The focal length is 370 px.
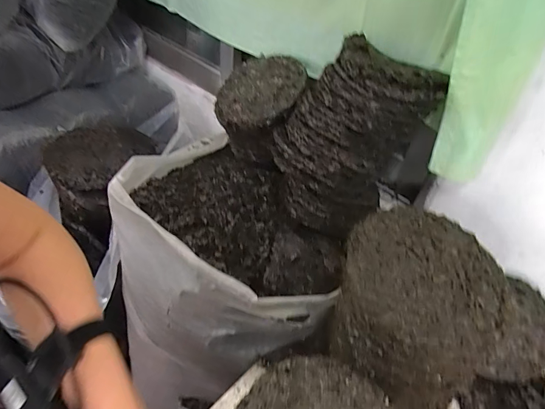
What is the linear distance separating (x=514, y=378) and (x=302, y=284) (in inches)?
15.00

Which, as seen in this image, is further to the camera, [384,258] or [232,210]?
[232,210]

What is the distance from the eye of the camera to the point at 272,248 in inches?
25.63

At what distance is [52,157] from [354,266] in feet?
2.47

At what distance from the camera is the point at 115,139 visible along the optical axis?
0.92 m

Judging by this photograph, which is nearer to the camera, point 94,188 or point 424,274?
point 424,274

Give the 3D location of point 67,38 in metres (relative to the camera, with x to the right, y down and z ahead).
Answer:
(-0.524, -0.423, 0.938)

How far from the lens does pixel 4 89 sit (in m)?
0.93

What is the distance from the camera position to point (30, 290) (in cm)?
31.5

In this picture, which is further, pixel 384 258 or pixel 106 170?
pixel 106 170

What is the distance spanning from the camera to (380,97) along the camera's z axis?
589 millimetres

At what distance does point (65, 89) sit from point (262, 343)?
3.088 ft

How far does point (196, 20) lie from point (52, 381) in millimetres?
956

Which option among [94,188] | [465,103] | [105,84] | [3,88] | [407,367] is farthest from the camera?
[105,84]

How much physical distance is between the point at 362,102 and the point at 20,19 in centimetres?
90.4

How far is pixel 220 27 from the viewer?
0.96 metres

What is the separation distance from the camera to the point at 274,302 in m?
0.57

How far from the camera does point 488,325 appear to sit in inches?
16.97

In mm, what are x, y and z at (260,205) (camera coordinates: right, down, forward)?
(-24, 2, 704)

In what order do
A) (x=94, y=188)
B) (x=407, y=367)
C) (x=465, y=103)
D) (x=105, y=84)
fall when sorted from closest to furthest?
(x=407, y=367) < (x=465, y=103) < (x=94, y=188) < (x=105, y=84)

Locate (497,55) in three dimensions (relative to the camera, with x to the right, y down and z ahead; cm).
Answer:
(34.3, -22.6, 55.9)

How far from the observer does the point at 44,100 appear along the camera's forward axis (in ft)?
3.37

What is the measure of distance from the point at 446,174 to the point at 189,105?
690 millimetres
